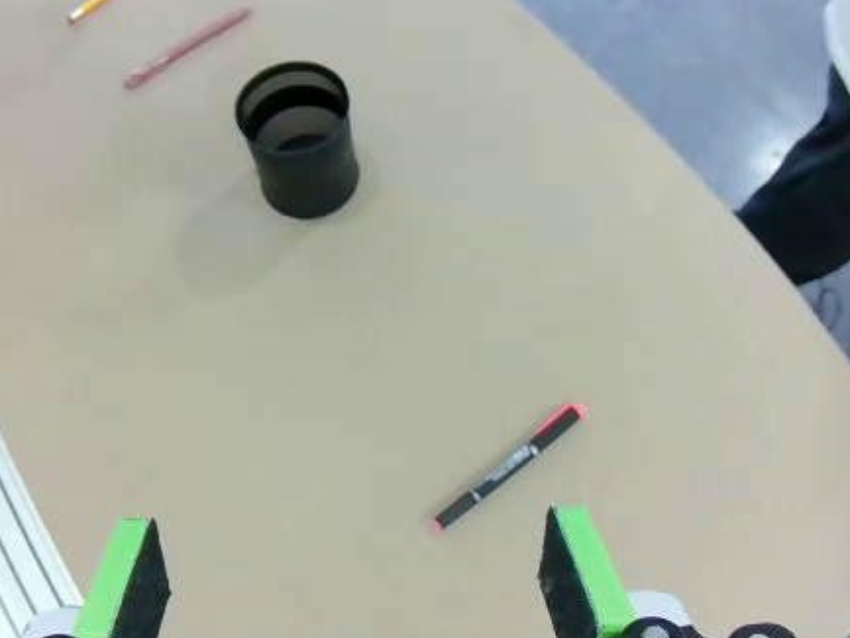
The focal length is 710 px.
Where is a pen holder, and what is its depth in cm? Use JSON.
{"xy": [295, 105], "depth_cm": 54.3}
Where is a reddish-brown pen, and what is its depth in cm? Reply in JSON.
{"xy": [230, 20], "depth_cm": 64.8}
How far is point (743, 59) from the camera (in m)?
1.701
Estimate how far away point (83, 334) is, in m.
0.554
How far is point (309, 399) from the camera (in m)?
0.521
